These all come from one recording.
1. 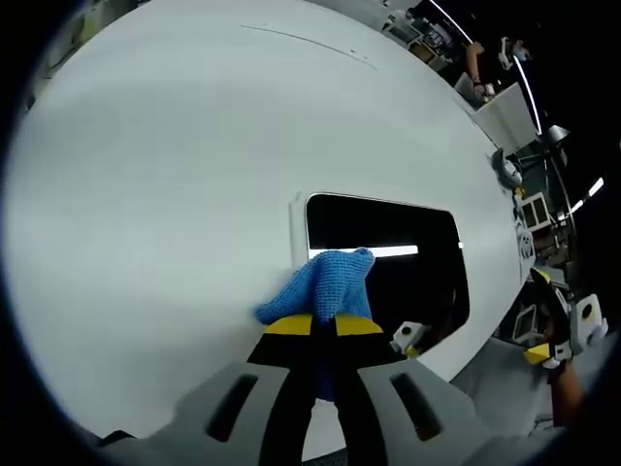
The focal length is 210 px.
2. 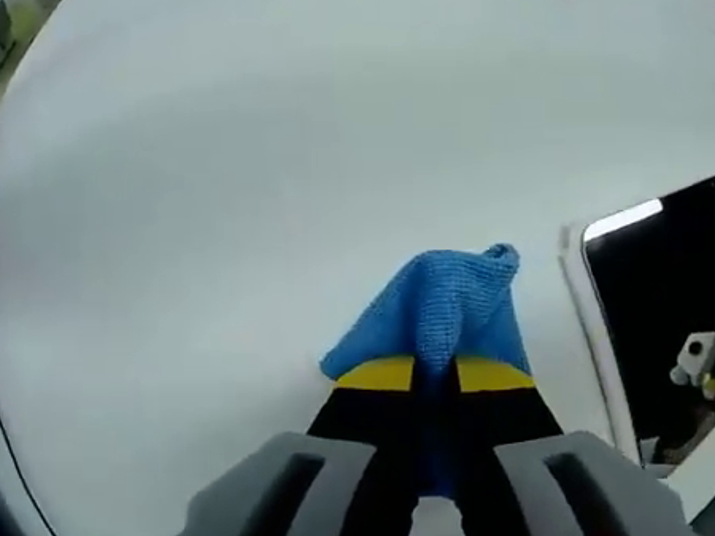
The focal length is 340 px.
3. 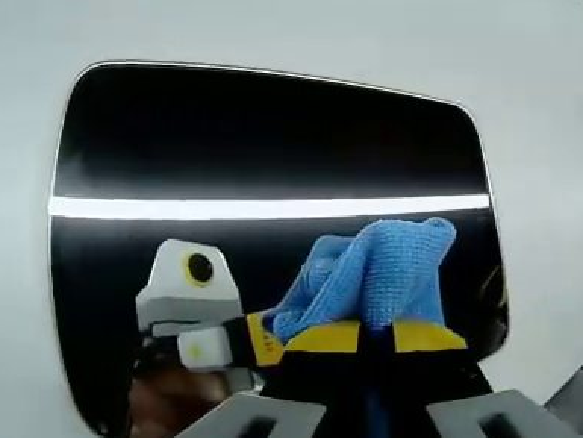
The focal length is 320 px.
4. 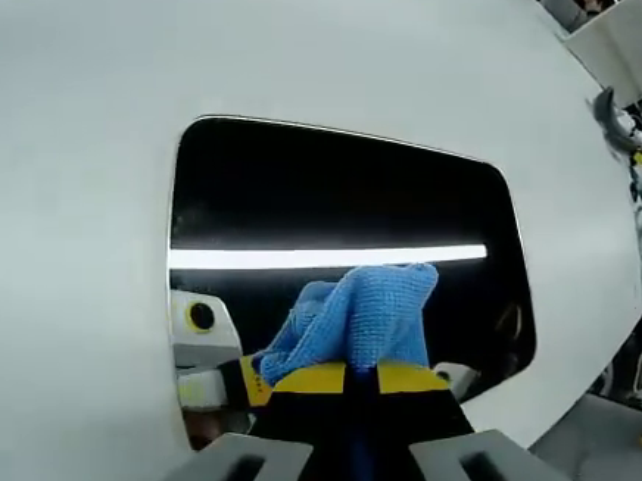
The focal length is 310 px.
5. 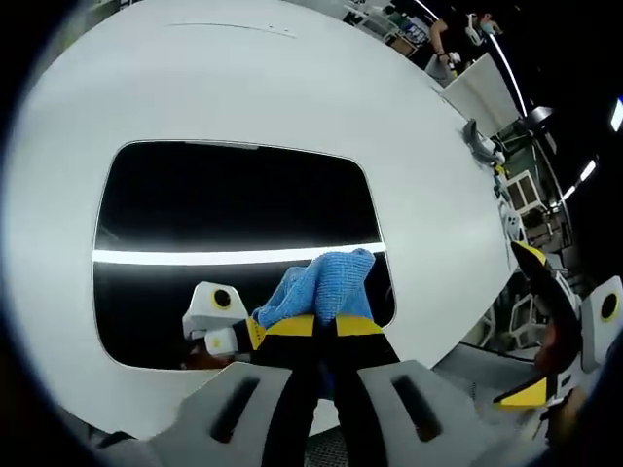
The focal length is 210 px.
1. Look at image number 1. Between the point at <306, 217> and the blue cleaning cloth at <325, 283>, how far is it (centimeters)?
5.8 cm
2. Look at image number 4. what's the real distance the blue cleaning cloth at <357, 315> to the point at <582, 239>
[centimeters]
33.3 cm
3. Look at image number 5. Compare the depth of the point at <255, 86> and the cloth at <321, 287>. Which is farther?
the point at <255, 86>
